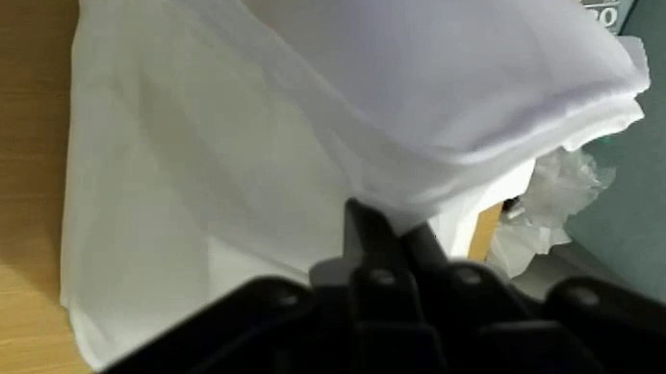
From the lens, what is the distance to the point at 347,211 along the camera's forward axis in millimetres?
164

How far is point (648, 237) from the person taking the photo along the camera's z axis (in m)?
1.119

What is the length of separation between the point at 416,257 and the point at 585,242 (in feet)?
3.667

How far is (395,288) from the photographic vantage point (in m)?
0.127

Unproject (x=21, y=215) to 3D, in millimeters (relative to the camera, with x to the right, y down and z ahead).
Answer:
(-185, 17, 402)

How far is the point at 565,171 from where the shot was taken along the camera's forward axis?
1.151 m

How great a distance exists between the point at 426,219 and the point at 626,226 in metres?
1.071

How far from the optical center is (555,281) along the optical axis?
1263 millimetres

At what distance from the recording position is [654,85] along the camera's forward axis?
1084mm

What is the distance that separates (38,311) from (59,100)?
0.479 feet

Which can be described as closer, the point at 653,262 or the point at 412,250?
the point at 412,250

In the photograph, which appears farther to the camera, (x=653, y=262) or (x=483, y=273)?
(x=653, y=262)

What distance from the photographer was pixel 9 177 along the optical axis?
38.7 cm

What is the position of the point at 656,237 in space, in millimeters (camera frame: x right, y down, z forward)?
(473, 74, 1110)

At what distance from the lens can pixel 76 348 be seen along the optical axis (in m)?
0.466

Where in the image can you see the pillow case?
(190, 139)

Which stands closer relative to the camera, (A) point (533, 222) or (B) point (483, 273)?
(B) point (483, 273)
